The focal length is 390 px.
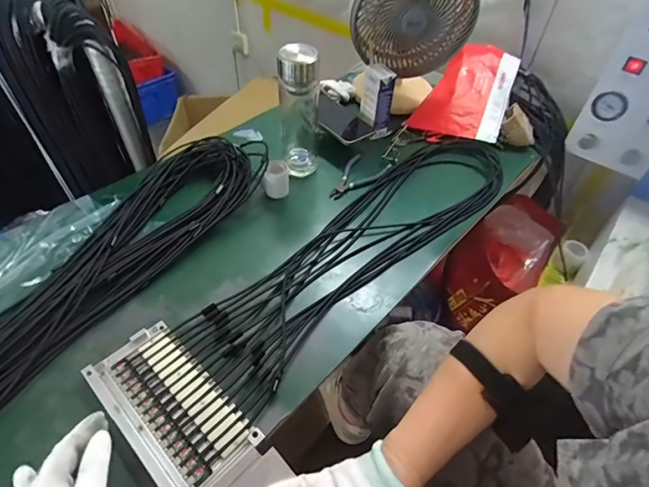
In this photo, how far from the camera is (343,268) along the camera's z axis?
580mm

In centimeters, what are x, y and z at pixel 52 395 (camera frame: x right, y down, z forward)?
(-30.4, 17.0, 43.9)

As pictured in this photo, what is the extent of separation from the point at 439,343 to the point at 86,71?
2.053 feet

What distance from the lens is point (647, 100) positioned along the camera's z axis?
686mm

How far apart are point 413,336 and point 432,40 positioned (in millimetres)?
574

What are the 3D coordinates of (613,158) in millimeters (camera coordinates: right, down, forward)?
(581, -171, 776)

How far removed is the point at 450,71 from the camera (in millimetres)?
829

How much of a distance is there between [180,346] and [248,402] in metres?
0.112

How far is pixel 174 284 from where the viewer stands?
1.798 feet

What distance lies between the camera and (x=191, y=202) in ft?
2.184

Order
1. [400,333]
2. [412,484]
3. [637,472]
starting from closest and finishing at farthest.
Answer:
[637,472]
[412,484]
[400,333]

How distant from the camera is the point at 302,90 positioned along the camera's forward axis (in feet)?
1.998

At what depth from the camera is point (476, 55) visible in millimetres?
810

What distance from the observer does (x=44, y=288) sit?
20.64 inches

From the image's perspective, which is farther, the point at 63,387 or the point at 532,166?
the point at 532,166

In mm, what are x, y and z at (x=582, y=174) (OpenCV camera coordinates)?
(569, -153, 855)

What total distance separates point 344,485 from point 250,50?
168.1cm

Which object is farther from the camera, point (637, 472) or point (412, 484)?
point (412, 484)

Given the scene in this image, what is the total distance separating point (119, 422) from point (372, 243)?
399 mm

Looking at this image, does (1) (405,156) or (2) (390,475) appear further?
(1) (405,156)

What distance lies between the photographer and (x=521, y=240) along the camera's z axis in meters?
0.871

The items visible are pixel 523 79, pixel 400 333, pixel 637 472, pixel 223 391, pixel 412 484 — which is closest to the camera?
pixel 637 472

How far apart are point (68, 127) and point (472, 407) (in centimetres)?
71.2
